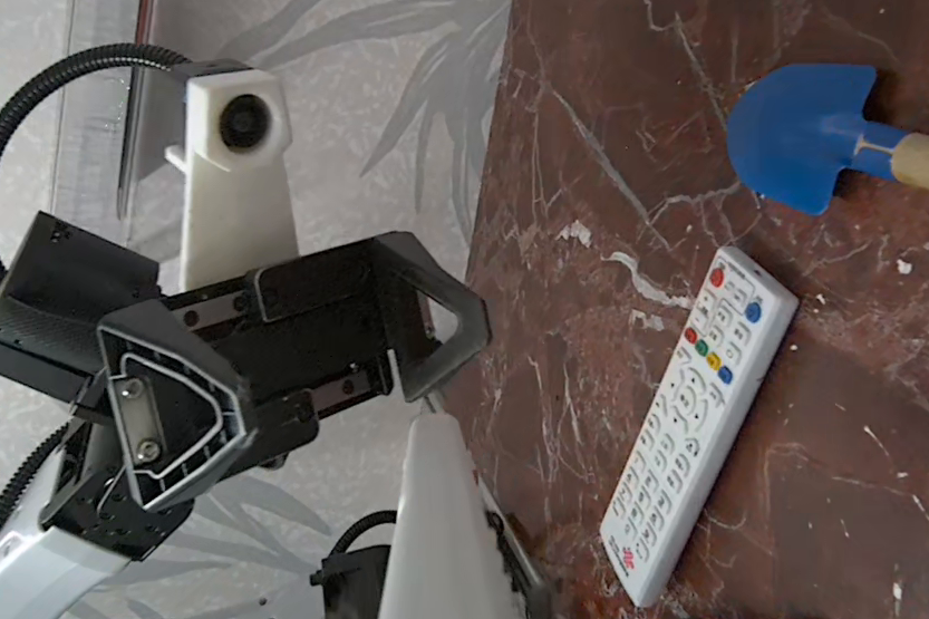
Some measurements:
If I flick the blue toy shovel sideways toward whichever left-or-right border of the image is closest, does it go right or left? right
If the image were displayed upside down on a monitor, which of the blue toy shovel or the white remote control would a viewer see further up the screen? the white remote control
